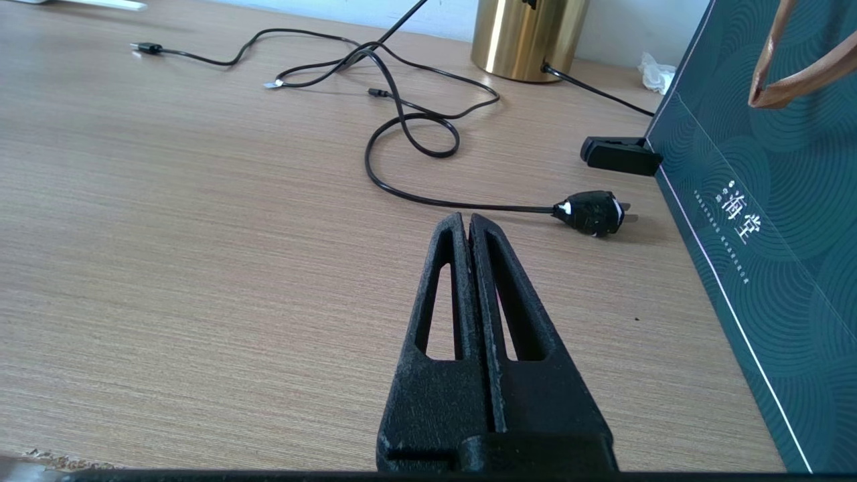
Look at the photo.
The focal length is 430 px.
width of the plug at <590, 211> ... 32 millimeters
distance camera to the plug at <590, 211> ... 307 millimeters
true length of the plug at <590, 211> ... 51 millimeters
